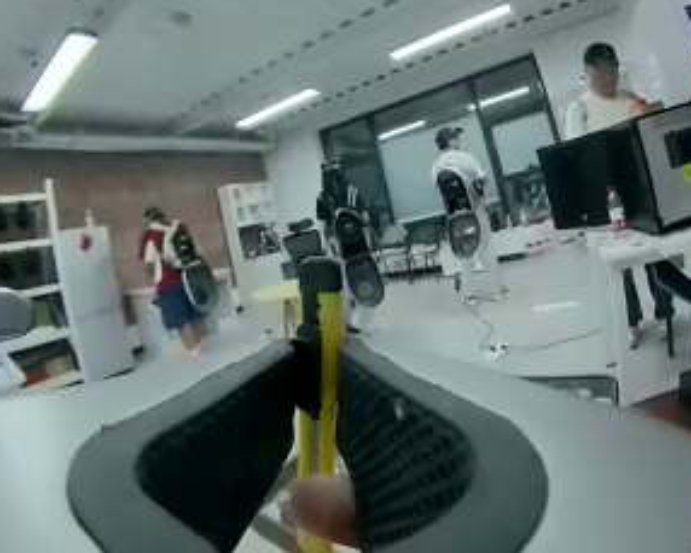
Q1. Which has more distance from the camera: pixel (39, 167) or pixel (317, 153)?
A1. My answer is pixel (317, 153).

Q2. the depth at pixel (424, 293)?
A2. Around 428 centimeters.

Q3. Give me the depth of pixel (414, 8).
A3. Looks like 254 centimeters.

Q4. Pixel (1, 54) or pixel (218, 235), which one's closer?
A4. Pixel (1, 54) is in front.

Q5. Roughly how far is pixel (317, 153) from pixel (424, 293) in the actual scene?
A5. My estimate is 265 centimeters.

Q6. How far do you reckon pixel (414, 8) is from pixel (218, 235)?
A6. approx 394 centimeters

